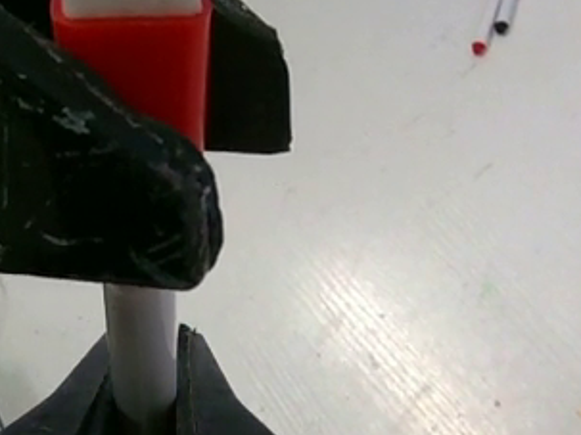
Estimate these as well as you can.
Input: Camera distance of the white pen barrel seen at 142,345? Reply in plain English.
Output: Along the camera's viewing axis, the white pen barrel seen at 142,345 is 9.8 centimeters out.
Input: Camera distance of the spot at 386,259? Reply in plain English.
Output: Along the camera's viewing axis, the spot at 386,259 is 52.2 centimeters out.
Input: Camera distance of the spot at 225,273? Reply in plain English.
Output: Along the camera's viewing axis, the spot at 225,273 is 54.3 centimeters out.
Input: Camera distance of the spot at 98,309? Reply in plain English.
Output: Along the camera's viewing axis, the spot at 98,309 is 55.2 centimeters out.
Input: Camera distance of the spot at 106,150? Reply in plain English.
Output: Along the camera's viewing axis, the spot at 106,150 is 6.3 centimeters out.
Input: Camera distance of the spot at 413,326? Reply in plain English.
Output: Along the camera's viewing axis, the spot at 413,326 is 49.6 centimeters out.
